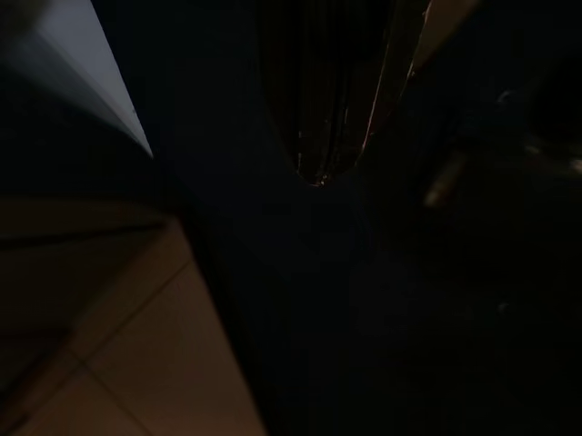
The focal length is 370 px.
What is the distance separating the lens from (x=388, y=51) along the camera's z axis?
71 mm

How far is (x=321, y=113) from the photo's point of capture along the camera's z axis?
0.270ft

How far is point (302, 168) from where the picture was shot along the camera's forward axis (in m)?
0.095
